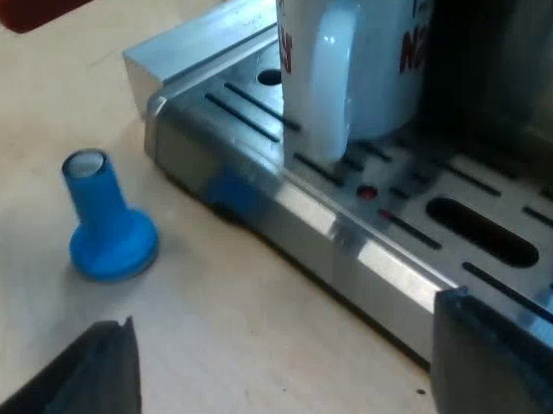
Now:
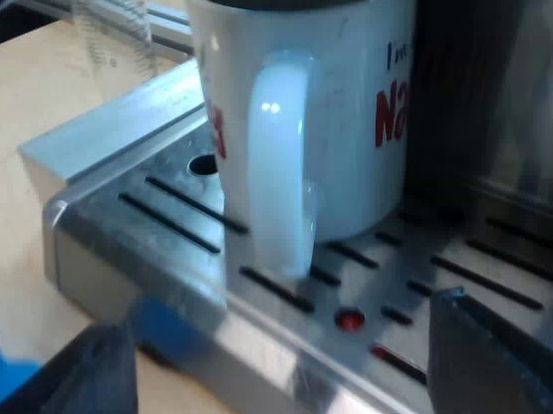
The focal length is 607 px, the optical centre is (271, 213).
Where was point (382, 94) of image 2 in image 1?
[407, 34]
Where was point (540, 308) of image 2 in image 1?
[499, 194]
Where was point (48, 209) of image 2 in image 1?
[152, 102]
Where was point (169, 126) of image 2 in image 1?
[241, 44]
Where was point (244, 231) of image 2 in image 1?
[298, 128]
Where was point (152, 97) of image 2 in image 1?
[227, 18]
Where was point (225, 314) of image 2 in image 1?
[283, 184]
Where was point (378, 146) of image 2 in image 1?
[401, 72]
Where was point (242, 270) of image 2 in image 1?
[295, 155]
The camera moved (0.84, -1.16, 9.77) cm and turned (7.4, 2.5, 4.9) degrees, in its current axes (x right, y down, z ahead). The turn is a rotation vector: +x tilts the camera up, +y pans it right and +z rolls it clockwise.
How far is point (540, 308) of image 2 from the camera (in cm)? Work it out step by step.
In image 1: (499, 194)
Lens distortion: small
With the camera's turn undone = (499, 194) rotated by (-7.4, -2.5, -4.9) degrees = (471, 254)
Parallax in x = 471 - 540 = -69 px
Pixels from centre = 471 - 271 = 200 px
Depth = (focal length * move right - pixels from centre * move ahead) / parallax = (607 * 0.84 - 200 * 9.77) / (-69) = (509.88 - 1954) / (-69) = -1444.12 / (-69) = 20.9 cm
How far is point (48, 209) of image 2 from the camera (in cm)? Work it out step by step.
In image 1: (152, 102)
Lens distortion: small
With the camera's turn undone = (152, 102) rotated by (-7.4, -2.5, -4.9) degrees = (120, 192)
Parallax in x = 120 - 48 = 72 px
Pixels from centre = 120 - 271 = -151 px
Depth = (focal length * move right - pixels from centre * move ahead) / parallax = (607 * 0.84 - (-151) * 9.77) / 72 = (509.88 - (-1475.27)) / 72 = 1985.15 / 72 = 27.6 cm
